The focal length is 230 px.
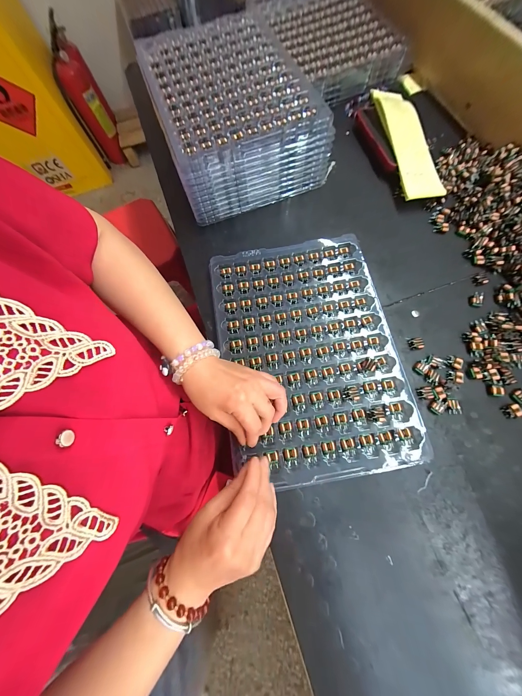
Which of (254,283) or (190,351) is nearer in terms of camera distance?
(190,351)

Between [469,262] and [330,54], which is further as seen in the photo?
[330,54]

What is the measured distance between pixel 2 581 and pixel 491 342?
504 mm

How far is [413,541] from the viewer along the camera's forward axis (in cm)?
25.8

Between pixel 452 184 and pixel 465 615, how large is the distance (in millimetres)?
585

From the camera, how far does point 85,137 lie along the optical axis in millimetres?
1287

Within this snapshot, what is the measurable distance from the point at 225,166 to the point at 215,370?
303mm

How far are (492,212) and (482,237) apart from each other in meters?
0.038

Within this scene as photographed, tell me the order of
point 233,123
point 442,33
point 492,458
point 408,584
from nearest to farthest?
point 408,584
point 492,458
point 233,123
point 442,33

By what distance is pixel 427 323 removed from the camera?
33.5cm

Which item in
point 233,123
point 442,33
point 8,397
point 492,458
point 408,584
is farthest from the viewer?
point 442,33

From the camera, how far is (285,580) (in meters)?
0.249

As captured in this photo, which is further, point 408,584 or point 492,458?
point 492,458

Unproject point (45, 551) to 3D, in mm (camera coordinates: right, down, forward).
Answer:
(-125, 118, 132)

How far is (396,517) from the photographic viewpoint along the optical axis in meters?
0.267

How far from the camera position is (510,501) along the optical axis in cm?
26.6

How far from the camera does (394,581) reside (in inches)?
9.75

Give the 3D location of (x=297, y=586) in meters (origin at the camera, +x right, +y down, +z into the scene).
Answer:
(0.040, 0.259, 0.246)

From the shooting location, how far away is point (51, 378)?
14.8 centimetres

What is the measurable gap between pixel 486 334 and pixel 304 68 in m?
0.588

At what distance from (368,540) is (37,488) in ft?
1.038

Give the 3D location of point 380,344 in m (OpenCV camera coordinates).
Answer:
(0.166, -0.005, 0.315)

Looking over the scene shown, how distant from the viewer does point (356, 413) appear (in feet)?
0.962
